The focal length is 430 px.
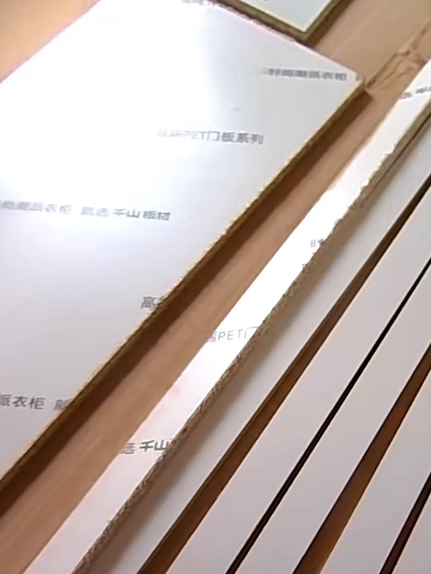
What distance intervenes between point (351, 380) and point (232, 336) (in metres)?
0.167

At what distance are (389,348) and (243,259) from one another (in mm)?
258

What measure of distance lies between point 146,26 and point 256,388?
0.696 m

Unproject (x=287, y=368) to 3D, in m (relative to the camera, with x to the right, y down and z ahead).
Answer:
(0.092, 0.106, 0.551)

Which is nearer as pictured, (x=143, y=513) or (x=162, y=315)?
(x=143, y=513)

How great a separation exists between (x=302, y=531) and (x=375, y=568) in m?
0.094

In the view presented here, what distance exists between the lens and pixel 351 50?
35.07 inches

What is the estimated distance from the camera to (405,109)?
0.750m

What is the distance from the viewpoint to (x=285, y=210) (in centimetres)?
71.5

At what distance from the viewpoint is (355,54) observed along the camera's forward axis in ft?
2.905

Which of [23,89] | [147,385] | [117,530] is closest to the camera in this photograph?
[117,530]

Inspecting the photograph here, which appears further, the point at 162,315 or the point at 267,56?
the point at 267,56

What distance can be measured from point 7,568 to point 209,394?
31.7 centimetres

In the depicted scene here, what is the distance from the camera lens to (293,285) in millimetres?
606

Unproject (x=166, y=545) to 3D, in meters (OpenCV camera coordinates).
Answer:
(-0.064, 0.296, 0.459)

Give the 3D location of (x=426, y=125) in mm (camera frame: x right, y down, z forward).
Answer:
(333, -239, 726)

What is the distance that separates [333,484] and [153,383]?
11.07 inches

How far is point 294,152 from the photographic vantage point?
0.755m

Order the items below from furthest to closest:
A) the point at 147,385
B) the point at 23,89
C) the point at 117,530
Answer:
the point at 23,89 → the point at 147,385 → the point at 117,530

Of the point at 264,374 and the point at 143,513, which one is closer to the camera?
the point at 143,513

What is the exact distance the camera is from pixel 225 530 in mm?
457

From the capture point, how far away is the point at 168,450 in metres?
0.507

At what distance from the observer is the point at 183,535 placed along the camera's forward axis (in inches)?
18.13
